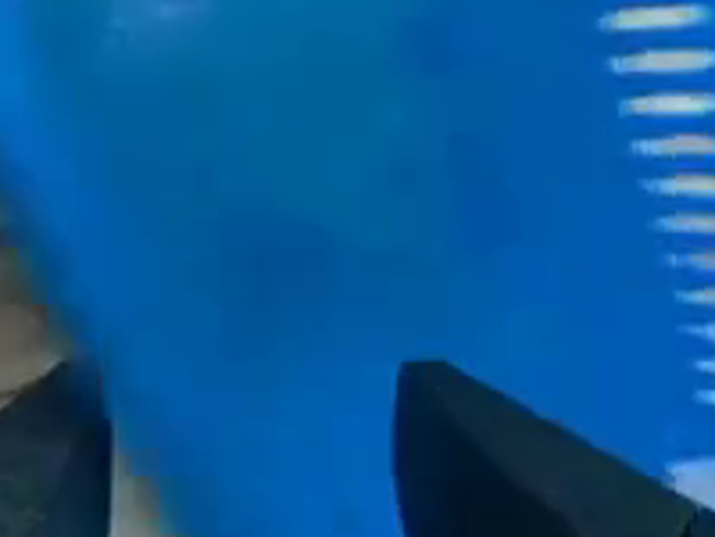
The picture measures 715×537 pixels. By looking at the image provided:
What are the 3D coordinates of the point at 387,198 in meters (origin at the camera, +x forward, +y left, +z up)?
(0.167, -0.004, 0.010)

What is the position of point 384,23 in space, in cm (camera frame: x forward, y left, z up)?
(16.1, -0.3, 3.4)

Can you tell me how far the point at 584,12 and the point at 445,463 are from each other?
0.318 feet

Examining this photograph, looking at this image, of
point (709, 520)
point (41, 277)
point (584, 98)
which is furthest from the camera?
point (584, 98)

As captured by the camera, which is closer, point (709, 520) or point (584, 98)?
point (709, 520)

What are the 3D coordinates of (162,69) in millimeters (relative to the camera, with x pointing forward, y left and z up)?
(143, 25, 25)

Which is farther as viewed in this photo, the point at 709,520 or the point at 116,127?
the point at 116,127

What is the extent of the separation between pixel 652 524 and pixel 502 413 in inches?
0.81

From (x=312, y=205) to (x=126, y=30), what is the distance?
37 mm

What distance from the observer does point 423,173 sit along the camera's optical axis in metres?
0.170

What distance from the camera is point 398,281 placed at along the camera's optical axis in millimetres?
171

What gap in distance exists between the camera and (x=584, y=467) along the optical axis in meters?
0.087

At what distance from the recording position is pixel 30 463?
0.079 metres

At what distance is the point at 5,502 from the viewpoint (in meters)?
0.072

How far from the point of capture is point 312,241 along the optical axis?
162 millimetres

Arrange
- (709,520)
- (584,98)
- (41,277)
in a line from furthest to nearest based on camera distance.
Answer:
(584,98), (41,277), (709,520)

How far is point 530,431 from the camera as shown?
0.303ft

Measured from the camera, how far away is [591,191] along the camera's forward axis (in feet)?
0.594

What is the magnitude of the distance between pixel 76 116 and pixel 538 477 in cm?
7.8

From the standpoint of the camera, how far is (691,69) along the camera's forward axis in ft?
0.567

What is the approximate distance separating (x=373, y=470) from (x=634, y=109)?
6.6cm
